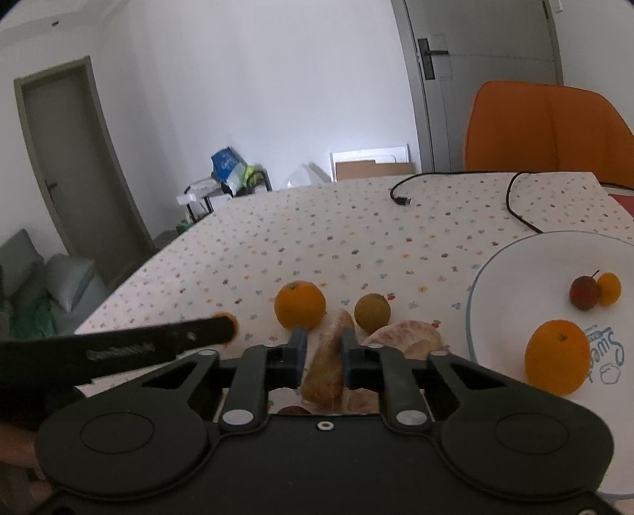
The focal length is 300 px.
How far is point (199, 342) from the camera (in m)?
0.141
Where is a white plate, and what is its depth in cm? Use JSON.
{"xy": [520, 290], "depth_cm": 17.4}
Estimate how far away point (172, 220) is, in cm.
242.8
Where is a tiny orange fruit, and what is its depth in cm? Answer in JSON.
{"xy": [300, 303], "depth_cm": 21.2}
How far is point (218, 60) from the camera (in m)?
1.506
